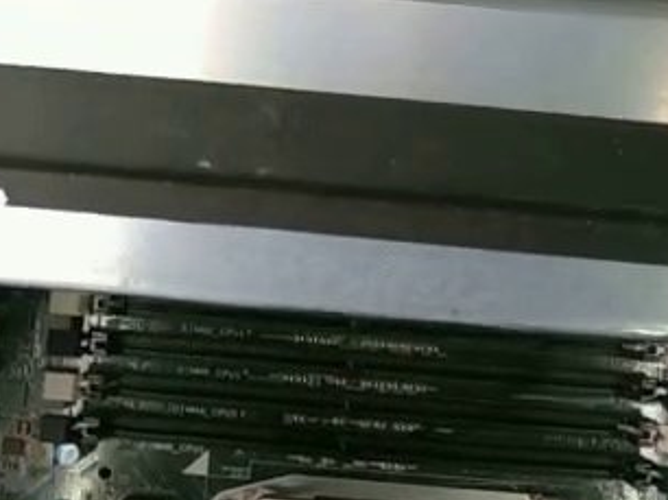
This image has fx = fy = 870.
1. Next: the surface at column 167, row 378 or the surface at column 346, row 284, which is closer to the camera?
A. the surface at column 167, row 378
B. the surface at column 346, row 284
B
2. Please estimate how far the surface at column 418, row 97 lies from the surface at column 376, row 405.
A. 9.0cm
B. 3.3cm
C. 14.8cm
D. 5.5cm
A
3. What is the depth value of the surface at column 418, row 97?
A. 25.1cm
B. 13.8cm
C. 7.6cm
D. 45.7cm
A
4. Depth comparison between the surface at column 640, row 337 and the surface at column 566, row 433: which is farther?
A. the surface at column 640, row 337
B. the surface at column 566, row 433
B
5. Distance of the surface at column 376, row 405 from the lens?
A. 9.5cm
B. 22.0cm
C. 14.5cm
B
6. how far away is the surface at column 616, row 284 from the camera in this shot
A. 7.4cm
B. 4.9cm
A
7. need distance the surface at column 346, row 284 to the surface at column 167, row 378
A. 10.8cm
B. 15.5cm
B
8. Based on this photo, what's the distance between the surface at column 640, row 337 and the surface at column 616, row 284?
0.5cm
